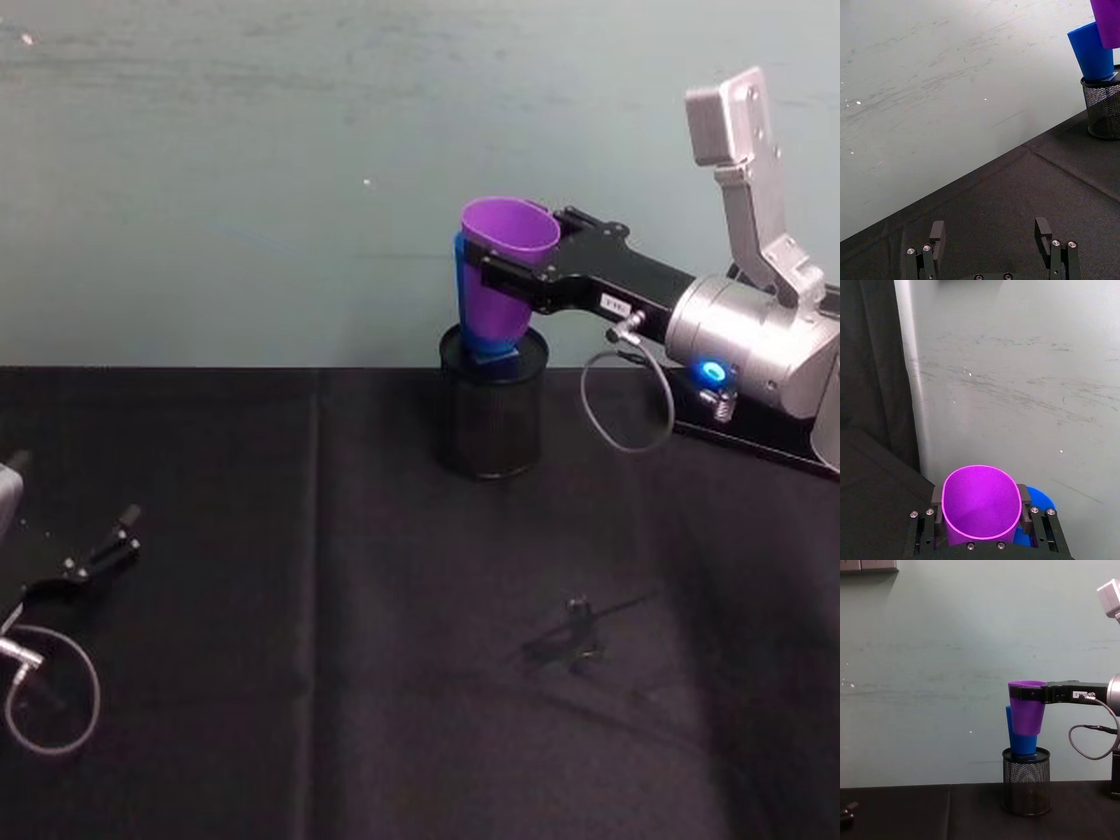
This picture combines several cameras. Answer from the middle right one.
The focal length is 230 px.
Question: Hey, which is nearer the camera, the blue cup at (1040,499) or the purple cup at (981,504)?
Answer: purple cup

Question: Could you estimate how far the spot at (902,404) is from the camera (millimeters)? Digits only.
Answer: 881

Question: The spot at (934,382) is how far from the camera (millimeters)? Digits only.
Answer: 870

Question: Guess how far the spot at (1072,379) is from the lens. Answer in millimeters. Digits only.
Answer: 497

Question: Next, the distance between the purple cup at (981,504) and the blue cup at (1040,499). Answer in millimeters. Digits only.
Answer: 88

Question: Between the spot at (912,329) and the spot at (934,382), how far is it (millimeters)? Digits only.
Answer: 218

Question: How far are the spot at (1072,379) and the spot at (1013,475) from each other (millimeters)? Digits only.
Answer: 344

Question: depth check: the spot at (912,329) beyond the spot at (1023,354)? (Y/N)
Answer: Y

